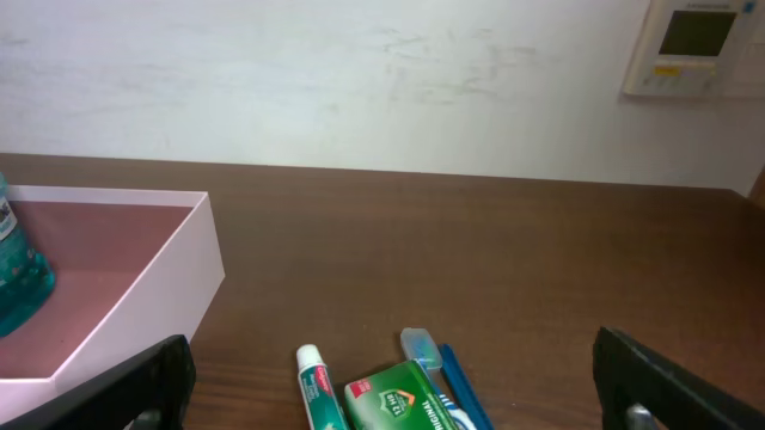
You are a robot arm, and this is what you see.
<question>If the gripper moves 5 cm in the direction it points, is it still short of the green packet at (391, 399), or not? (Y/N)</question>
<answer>Y</answer>
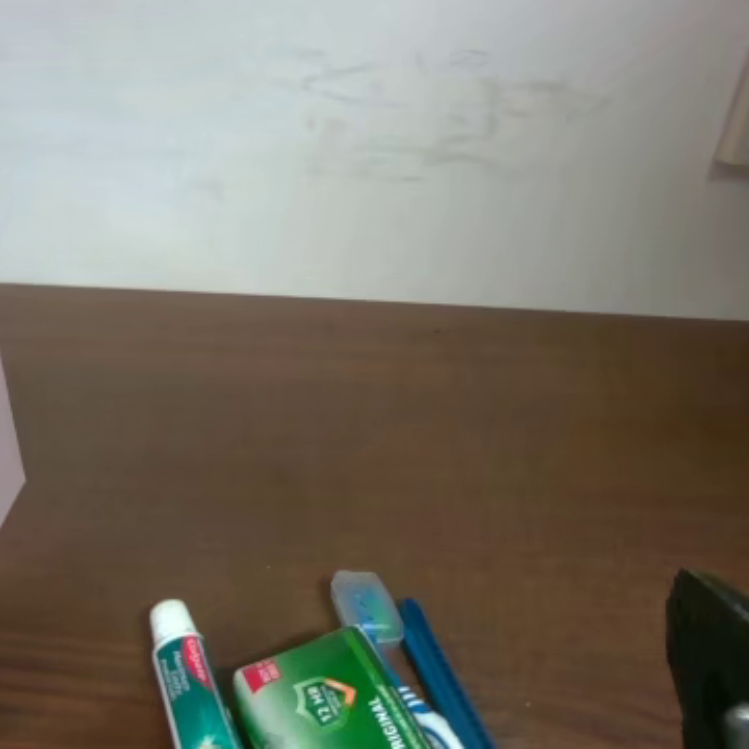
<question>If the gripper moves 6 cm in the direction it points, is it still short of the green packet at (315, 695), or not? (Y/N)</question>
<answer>Y</answer>
